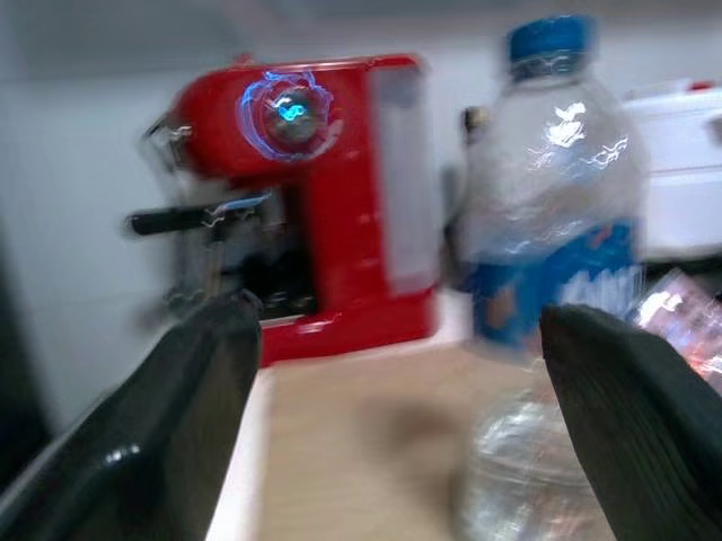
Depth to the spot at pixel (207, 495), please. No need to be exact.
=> 7 centimeters.
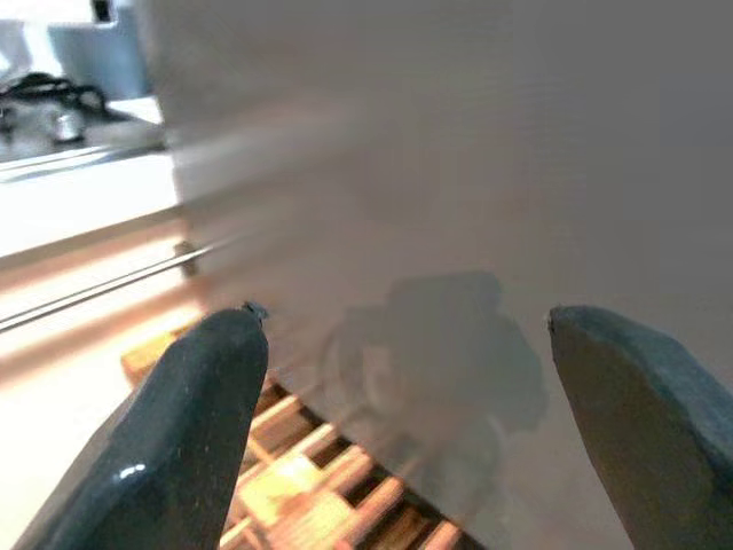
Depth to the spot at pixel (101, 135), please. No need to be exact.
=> 40 centimeters.
